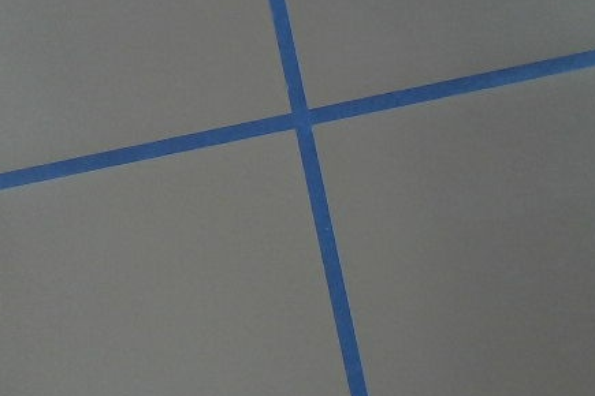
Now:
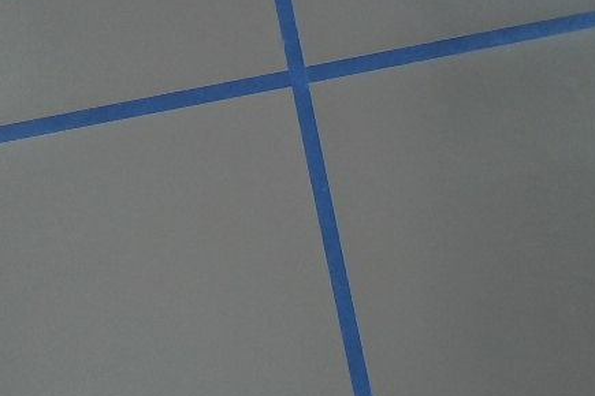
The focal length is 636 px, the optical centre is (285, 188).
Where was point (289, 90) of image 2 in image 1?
[292, 132]
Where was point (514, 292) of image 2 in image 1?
[518, 330]
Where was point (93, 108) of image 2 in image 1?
[103, 152]
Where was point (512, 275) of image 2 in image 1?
[515, 313]
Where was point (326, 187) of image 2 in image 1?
[329, 227]
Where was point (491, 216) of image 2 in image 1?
[494, 254]
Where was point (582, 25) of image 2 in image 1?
[582, 64]
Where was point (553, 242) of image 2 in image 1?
[556, 280]
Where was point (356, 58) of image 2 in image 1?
[358, 100]
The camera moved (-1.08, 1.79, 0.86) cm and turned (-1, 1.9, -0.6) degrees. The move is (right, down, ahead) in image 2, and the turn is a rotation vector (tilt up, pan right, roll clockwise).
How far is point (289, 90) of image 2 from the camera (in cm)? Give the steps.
Match in image 1: (292, 132)
Lens distortion: small
Without the rotation = (292, 132) rotated by (1, -1.9, 0.6) degrees = (272, 121)
Disparity in y = 121 - 90 = 31 px
Pixels from centre = 121 - 188 = -67 px
Depth = (focal length × move down - pixels from centre × move ahead) / disparity = (636 × 1.79 - (-67) × 0.86) / 31 = (1138.44 - (-57.62)) / 31 = 1196.06 / 31 = 38.6 cm
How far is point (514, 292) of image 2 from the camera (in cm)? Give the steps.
Match in image 1: (518, 330)
Lens distortion: small
Without the rotation = (518, 330) rotated by (1, -1.9, 0.6) degrees = (492, 319)
Disparity in y = 319 - 292 = 27 px
Pixels from centre = 319 - 188 = 131 px
Depth = (focal length × move down - pixels from centre × move ahead) / disparity = (636 × 1.79 - 131 × 0.86) / 27 = (1138.44 - 112.66) / 27 = 1025.78 / 27 = 38.0 cm
